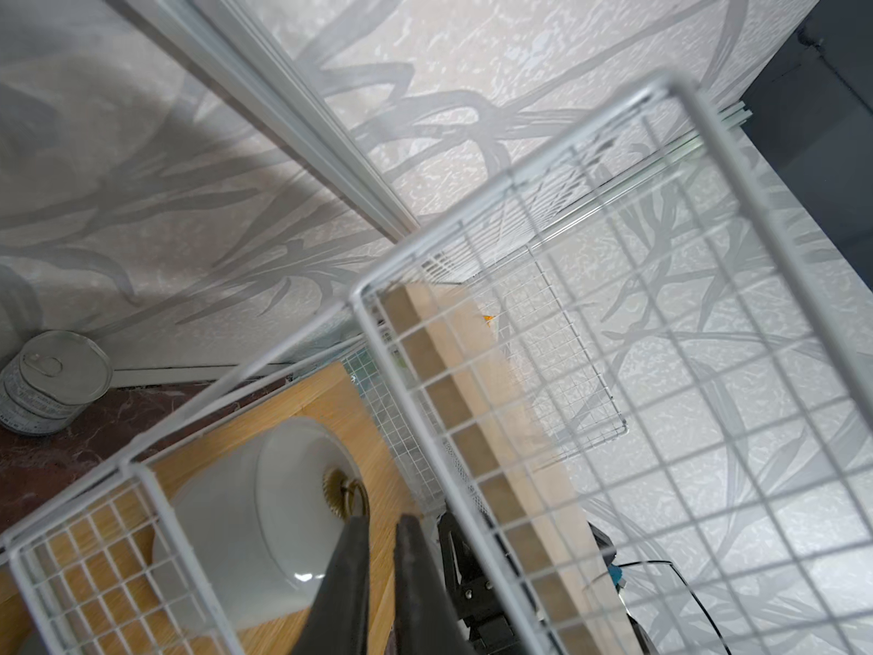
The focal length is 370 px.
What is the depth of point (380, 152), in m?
0.351
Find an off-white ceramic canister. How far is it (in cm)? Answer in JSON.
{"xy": [263, 506], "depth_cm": 14.8}
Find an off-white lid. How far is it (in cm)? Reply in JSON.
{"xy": [63, 364], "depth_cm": 34.9}
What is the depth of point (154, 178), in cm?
26.4
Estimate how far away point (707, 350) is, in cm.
66.9
